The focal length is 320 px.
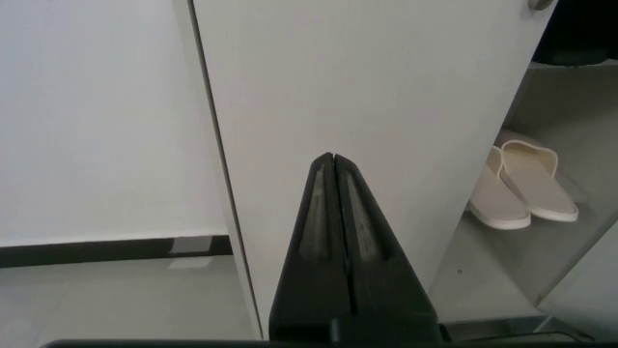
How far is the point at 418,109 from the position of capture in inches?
13.51

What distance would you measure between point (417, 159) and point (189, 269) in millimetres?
660

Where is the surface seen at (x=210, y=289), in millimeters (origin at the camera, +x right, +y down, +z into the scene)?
(-243, 274, 772)

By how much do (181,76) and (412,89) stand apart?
40.0 centimetres

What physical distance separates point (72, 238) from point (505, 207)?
94.4cm

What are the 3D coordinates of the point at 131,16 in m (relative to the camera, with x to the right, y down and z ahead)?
(-0.272, -0.248, 0.478)

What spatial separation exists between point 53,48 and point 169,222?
0.419m

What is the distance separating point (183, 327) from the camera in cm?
71.0

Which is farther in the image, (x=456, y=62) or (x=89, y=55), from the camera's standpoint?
(x=89, y=55)

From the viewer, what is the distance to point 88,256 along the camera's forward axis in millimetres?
808

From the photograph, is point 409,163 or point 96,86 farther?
point 96,86

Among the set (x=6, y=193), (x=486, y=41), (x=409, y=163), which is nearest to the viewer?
(x=486, y=41)

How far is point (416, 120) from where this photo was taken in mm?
352

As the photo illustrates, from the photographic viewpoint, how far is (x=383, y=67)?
306 millimetres

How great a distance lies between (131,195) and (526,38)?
2.455 ft

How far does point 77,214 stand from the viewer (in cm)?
72.9

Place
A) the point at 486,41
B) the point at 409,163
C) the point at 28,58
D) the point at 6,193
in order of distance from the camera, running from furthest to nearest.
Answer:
the point at 6,193, the point at 28,58, the point at 409,163, the point at 486,41

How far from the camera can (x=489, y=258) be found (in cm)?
71.1

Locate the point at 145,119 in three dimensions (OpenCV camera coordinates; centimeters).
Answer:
(-30.6, -11.1, 58.6)

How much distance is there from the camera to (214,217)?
76.1cm

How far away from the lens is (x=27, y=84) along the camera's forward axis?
1.747 feet

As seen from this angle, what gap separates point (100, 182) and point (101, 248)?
0.225 metres

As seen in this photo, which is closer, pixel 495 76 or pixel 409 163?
pixel 495 76
